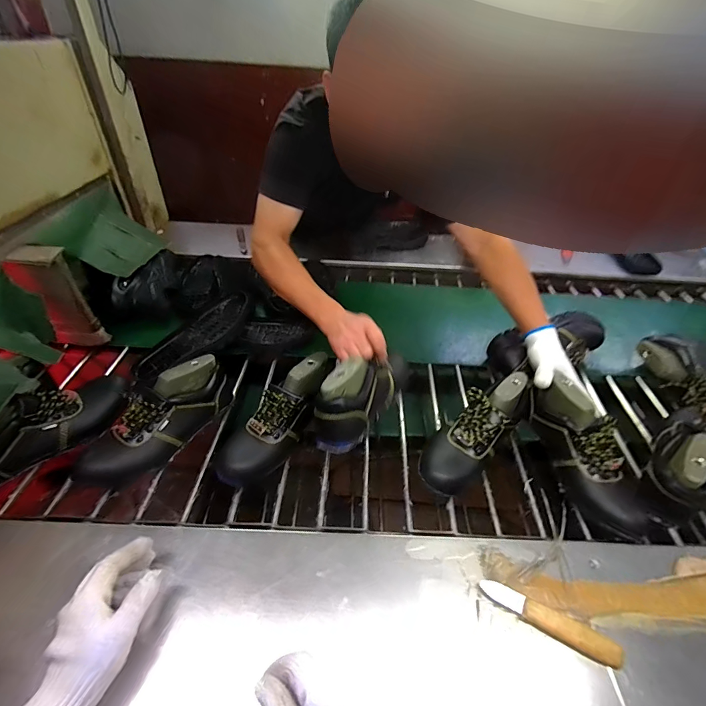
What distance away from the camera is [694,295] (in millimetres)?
1175

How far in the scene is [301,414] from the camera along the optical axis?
64.5cm

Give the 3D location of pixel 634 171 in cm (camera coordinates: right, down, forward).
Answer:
(88.8, -57.2, 117.4)

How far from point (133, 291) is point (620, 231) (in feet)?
4.975

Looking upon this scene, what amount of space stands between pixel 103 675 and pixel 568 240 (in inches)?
64.59

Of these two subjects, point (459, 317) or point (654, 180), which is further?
point (654, 180)

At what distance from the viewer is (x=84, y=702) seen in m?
0.357

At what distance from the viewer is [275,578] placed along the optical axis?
0.488 meters

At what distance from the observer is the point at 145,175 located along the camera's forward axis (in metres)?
1.139

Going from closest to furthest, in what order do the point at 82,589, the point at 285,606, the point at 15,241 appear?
the point at 82,589
the point at 285,606
the point at 15,241

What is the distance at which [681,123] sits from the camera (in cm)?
104.8

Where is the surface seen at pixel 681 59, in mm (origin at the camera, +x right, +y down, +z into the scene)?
(864, -771, 977)

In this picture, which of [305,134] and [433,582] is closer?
[433,582]

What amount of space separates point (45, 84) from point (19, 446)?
729 millimetres

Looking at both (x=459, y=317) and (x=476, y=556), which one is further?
(x=459, y=317)

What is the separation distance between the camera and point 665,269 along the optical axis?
1218mm

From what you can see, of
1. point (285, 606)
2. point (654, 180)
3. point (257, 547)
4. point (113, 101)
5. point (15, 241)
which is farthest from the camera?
point (654, 180)

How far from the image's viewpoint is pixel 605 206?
4.167ft

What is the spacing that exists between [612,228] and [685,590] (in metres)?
1.177

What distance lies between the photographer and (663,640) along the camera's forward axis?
458 millimetres

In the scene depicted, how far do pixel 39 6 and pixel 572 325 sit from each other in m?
1.432

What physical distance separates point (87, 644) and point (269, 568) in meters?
0.198

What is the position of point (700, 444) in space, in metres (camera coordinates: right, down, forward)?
(0.536, 0.141, 0.574)
